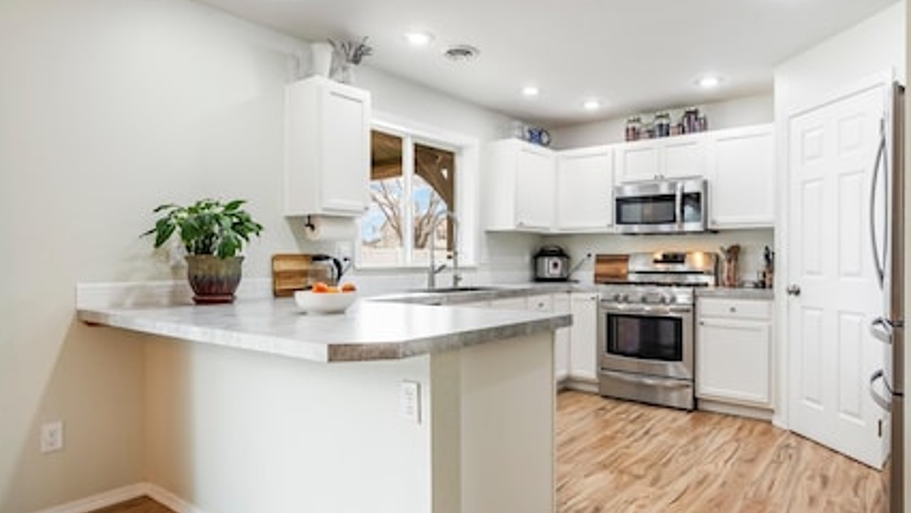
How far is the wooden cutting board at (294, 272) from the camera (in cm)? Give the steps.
Edge pixels: (290, 253), (290, 297)
True span ≈ 25.8 cm
Span in the image = 297 − 253 = 44 px
Focal length ≈ 560 px
Depth = focal length × true span ÷ span in the image = 560 × 25.8 ÷ 44 = 328.4 cm
